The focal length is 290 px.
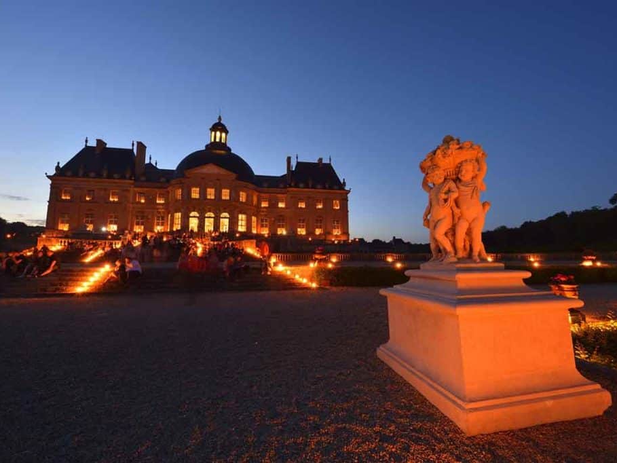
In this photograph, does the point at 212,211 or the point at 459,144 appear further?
the point at 212,211

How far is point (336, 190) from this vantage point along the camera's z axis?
5104cm

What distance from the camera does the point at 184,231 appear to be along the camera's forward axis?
1512 inches

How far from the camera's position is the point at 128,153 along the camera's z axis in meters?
47.2

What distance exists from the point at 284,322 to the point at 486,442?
4874 mm

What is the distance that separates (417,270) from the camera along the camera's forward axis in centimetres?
428

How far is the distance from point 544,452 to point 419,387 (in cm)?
121

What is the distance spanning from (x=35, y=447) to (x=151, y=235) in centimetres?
3535

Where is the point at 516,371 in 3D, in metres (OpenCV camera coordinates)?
(2.11, 1.42, 3.01)

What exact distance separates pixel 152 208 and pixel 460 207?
159 ft

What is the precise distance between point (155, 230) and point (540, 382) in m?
48.5

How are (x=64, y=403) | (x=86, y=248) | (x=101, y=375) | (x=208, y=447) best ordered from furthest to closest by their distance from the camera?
(x=86, y=248) > (x=101, y=375) > (x=64, y=403) > (x=208, y=447)

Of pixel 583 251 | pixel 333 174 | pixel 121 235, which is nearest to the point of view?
pixel 583 251

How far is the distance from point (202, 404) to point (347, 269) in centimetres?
1122

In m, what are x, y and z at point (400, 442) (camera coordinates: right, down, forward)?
(0.77, 1.77, 2.47)

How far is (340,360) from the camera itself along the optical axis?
14.5ft

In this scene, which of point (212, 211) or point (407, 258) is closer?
point (407, 258)

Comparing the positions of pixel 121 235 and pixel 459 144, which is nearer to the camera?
pixel 459 144

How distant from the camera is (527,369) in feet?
10.0

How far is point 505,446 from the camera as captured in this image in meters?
2.43

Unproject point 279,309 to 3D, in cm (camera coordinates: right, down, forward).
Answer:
(-84, 227, 852)

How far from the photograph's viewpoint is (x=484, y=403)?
107 inches

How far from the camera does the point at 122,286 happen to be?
11622mm
